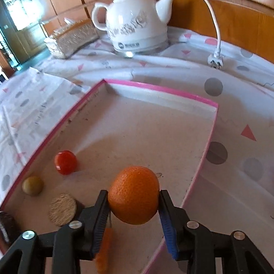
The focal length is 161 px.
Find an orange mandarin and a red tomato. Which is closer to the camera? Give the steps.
Orange mandarin: pixel (134, 195), depth ≈ 9.4 cm
Red tomato: pixel (65, 162), depth ≈ 17.7 cm
Compare the depths: 9.4 < 17.7
Closer to the camera: orange mandarin
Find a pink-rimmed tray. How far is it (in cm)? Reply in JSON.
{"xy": [163, 92], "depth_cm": 20.6}
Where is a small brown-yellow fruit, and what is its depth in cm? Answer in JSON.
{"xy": [33, 185], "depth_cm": 17.2}
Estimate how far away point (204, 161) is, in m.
0.17
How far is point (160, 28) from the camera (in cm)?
29.1
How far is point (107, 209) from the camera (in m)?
0.10
